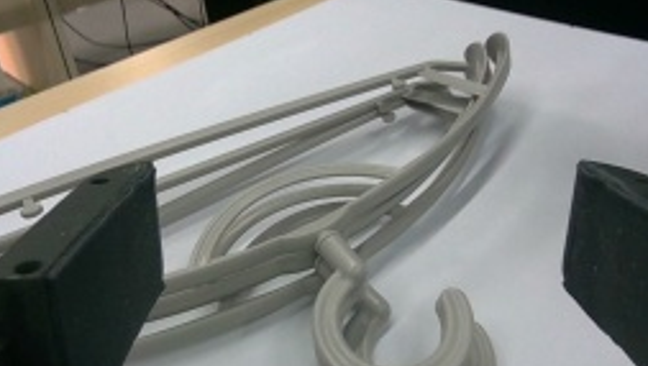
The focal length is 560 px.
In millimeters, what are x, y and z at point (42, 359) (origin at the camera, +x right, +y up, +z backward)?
(-34, -21, -68)

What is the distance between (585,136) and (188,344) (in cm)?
29.0

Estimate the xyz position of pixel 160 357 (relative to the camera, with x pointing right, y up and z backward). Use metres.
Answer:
(-0.075, -0.079, -0.256)

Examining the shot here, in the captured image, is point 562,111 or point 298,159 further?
point 562,111

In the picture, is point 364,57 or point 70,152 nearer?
point 70,152

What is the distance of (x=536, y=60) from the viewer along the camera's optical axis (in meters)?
0.477

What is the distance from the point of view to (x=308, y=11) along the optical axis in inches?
23.42

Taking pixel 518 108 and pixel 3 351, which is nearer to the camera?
pixel 3 351

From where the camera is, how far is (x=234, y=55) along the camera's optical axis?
0.514 meters

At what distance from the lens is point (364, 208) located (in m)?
0.285

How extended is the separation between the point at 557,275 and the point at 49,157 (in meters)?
0.337

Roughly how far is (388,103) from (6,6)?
1487 mm

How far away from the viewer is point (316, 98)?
396mm

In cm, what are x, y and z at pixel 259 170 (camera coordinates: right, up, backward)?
(-4.1, 0.9, -35.7)

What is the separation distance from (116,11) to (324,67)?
1784 mm

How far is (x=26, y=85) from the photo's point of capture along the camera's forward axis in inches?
75.04

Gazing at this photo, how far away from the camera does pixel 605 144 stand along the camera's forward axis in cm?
37.2

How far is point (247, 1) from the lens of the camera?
155.7cm

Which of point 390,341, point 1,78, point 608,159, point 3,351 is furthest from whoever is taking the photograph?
point 1,78

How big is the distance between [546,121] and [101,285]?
1.239 ft

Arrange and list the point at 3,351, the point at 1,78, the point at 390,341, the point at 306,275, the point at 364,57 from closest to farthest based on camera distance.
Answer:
the point at 3,351 < the point at 390,341 < the point at 306,275 < the point at 364,57 < the point at 1,78

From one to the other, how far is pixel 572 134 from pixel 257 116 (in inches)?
8.62

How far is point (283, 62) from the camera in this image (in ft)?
1.626
